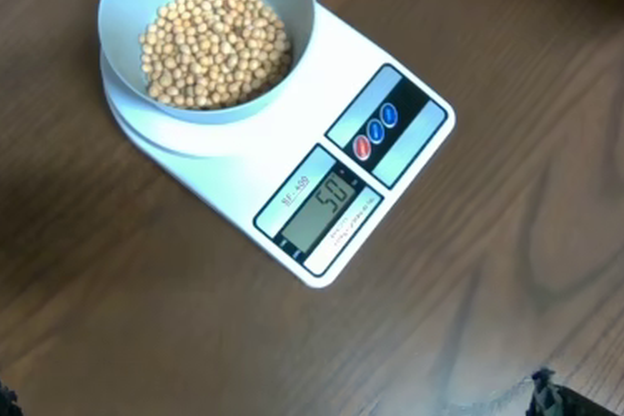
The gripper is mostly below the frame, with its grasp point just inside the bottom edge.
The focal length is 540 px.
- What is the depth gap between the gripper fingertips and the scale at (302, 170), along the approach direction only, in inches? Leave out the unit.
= 9.9
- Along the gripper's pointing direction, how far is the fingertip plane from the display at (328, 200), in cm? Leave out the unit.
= 24.2
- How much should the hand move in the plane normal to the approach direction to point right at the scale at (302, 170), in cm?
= right: 1.8, then down: 4.9
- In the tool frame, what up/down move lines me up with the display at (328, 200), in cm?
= down: 6.5
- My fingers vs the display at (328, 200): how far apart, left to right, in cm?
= right: 3.4
